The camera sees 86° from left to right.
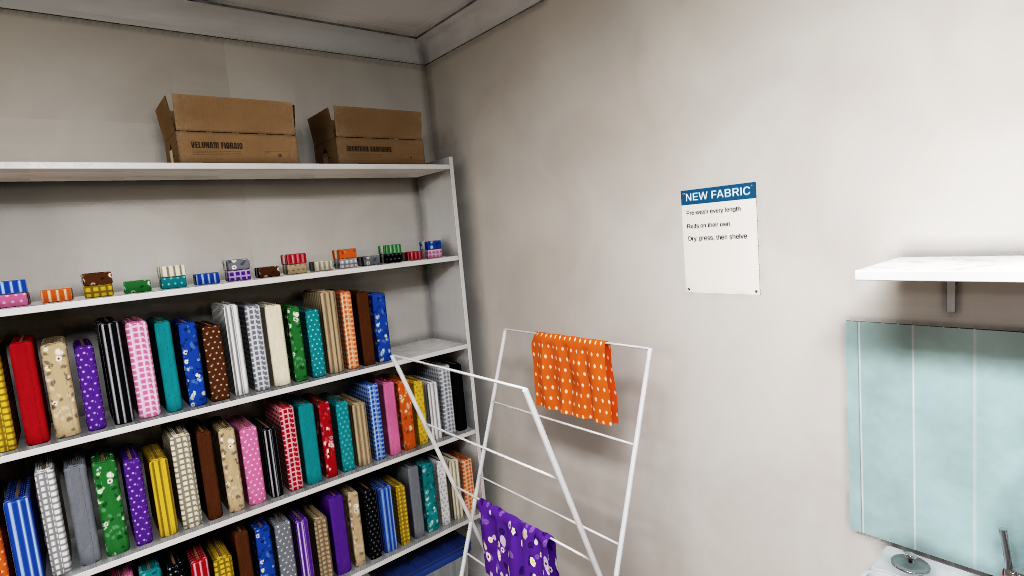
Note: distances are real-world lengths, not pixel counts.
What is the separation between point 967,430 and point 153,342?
2.04m

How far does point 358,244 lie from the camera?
2.22 m

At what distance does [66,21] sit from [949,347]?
241.2 cm

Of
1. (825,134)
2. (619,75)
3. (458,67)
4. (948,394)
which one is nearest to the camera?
(948,394)

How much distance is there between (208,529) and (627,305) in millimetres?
1439

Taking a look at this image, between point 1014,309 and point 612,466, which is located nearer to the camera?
point 1014,309

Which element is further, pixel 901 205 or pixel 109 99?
pixel 109 99

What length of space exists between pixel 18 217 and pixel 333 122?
99.8 cm

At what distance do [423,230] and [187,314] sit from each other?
0.95 metres

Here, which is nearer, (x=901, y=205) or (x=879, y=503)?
(x=901, y=205)

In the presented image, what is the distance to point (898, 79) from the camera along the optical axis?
1106mm

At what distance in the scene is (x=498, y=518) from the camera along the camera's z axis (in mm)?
1596

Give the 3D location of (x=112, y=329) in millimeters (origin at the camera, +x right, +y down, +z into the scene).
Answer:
(-1100, 114, 1525)

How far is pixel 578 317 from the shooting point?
188.4 centimetres

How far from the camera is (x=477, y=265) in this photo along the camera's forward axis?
229.5 centimetres

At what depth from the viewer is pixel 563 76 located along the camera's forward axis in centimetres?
179.0

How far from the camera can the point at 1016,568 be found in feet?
3.37

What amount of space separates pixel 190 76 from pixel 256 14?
30.9cm

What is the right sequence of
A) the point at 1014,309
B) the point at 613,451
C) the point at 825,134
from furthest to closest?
the point at 613,451 → the point at 825,134 → the point at 1014,309

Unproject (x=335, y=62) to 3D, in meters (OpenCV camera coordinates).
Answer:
(-0.682, -0.871, 2.141)

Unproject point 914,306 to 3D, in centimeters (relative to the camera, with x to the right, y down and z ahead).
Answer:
(82.6, 3.8, 113.6)

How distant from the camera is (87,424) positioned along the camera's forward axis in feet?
4.92

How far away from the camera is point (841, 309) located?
4.081ft
